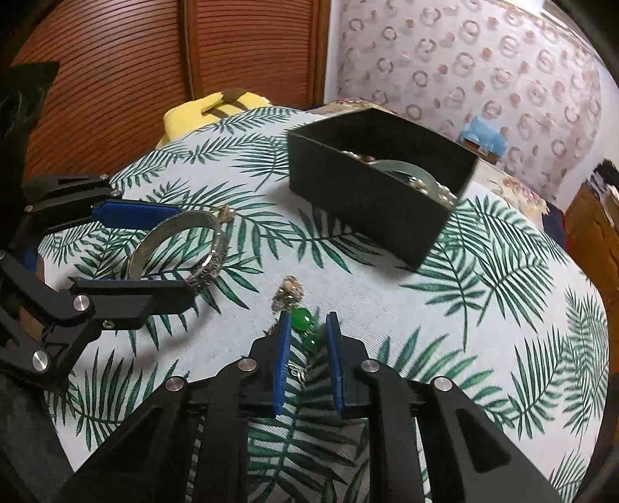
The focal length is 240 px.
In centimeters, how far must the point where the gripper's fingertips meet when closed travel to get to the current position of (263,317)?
2.8

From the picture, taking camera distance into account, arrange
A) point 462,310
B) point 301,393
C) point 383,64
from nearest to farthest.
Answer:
point 301,393, point 462,310, point 383,64

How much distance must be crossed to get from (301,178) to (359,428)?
17.5 centimetres

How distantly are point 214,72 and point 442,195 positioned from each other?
3.065 ft

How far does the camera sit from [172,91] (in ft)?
1.922

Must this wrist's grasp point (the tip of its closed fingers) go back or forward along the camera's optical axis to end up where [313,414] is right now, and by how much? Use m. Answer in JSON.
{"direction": "back", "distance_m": 0.029}

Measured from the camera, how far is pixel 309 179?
0.577 feet

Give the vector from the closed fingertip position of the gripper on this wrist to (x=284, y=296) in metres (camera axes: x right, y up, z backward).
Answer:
(-0.015, 0.015, -0.012)

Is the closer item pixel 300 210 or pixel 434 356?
pixel 434 356

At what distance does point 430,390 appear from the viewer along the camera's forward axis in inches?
2.53

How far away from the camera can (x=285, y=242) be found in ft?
0.551

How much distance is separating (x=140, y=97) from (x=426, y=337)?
94.4 cm

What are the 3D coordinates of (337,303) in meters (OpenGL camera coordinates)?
(0.018, -0.025, -0.140)

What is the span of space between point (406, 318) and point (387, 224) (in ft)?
0.200

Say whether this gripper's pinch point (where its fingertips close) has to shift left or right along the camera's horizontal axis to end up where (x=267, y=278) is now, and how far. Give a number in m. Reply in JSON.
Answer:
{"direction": "left", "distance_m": 0.027}

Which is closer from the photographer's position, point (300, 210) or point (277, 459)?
point (277, 459)

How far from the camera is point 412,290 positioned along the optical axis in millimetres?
146

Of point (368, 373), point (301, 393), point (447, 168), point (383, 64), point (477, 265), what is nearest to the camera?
point (368, 373)

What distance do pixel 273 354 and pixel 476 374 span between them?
0.124 meters

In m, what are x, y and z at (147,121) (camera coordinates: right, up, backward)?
(-0.562, 0.488, -0.581)

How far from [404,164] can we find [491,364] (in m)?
0.170

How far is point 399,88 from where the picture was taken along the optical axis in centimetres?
151.5

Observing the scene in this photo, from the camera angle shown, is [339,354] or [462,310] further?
[462,310]

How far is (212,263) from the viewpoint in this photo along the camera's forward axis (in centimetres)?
10.0

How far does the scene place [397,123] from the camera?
0.673ft

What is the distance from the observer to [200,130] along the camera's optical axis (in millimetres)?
310

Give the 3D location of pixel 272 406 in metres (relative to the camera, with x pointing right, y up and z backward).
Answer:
(-0.011, -0.045, -0.064)
